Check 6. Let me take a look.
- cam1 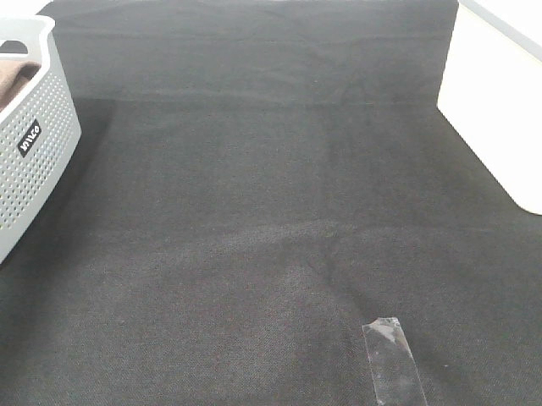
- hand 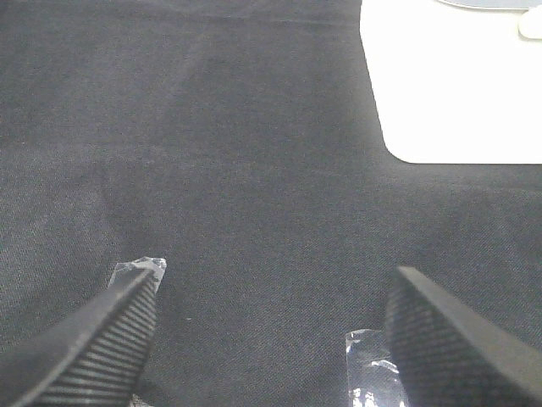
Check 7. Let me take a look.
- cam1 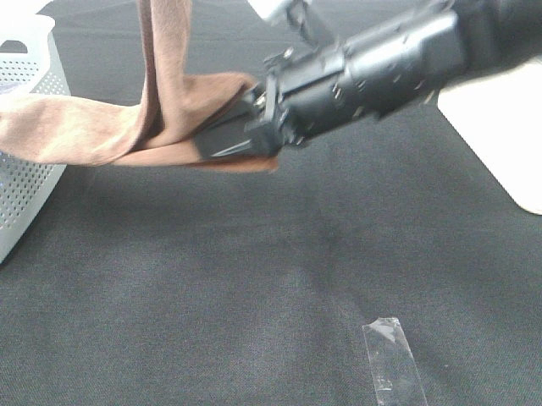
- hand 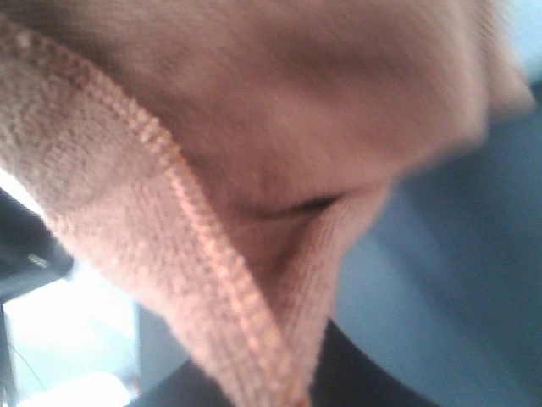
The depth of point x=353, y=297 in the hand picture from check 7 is thirty-three centimetres.
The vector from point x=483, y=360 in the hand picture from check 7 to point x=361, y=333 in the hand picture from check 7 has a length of eight centimetres.
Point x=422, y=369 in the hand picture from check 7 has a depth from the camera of twenty-eight centimetres.
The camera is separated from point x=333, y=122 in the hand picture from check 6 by fifty-one centimetres.
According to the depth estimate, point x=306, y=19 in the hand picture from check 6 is sixty-six centimetres from the camera.
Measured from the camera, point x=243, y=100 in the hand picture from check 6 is fifty-four centimetres away.
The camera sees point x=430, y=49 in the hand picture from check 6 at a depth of thirty-six centimetres.
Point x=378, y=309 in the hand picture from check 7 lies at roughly thirty-one centimetres from the camera.
